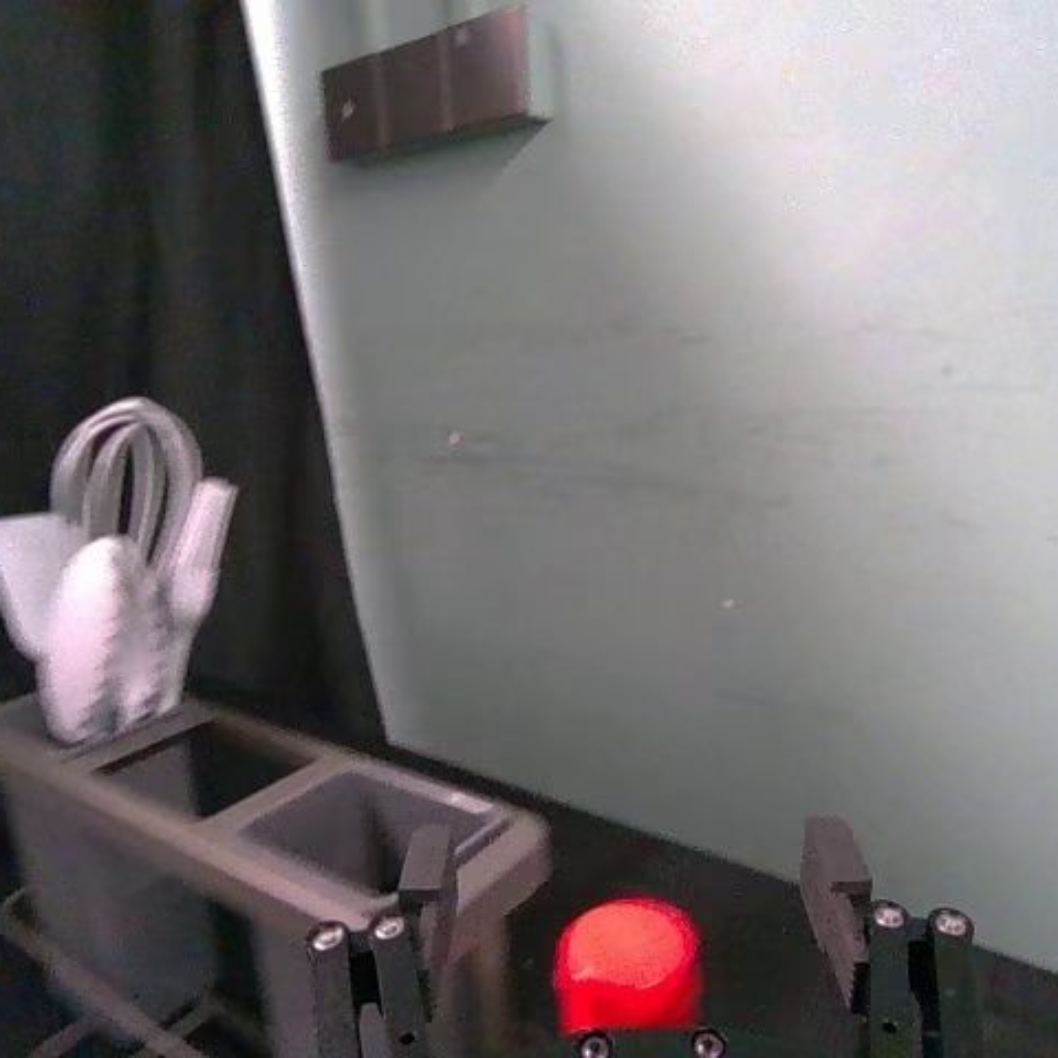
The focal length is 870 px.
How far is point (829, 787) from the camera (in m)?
0.767
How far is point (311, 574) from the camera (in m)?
0.962
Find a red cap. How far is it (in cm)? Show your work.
Location: (627, 957)
Endpoints: (555, 968), (696, 961)
Size in pixels = √((696 - 555)² + (968 - 961)²) = 141 px
True size ≈ 3.1 cm
Distance = focal length × true size / size in pixels = 870 × 3.1 / 141 = 19.1 cm
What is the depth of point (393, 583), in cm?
104.5
